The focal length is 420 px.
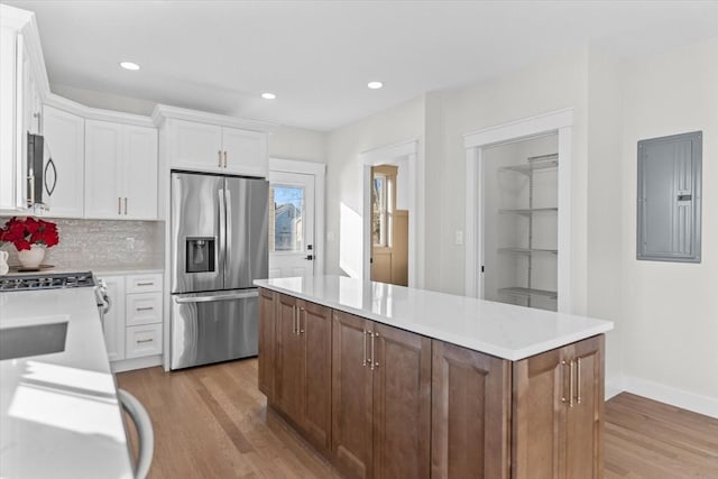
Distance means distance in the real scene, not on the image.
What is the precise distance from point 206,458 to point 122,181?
106 inches

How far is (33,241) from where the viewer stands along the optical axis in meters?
3.31

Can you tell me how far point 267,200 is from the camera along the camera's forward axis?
4250 millimetres

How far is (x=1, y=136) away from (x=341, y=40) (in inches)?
80.9

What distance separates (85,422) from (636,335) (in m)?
3.67

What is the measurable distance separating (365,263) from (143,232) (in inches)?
92.8

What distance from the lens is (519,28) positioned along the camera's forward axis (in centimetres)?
273

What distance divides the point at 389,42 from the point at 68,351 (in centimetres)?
264

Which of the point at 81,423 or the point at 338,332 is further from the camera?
the point at 338,332

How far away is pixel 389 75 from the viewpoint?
3.53m

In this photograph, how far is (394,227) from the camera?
6074 millimetres

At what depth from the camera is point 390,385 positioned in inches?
69.2

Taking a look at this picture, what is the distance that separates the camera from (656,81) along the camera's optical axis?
3.11 metres

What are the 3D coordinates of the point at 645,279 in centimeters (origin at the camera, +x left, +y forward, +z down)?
(-219, 319, 31)

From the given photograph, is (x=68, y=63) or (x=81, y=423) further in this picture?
(x=68, y=63)

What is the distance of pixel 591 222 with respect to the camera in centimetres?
298

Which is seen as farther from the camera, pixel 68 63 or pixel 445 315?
pixel 68 63

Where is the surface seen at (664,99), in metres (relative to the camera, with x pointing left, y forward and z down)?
(-2.25, 3.07, -1.03)

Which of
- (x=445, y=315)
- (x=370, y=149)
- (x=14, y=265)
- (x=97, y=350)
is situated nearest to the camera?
(x=97, y=350)

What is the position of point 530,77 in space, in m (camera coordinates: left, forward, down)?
(-1.35, 3.29, -1.27)

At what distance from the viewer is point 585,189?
2936mm

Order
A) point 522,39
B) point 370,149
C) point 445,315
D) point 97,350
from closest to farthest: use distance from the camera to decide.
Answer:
point 97,350, point 445,315, point 522,39, point 370,149

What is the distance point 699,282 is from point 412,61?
2.61 m
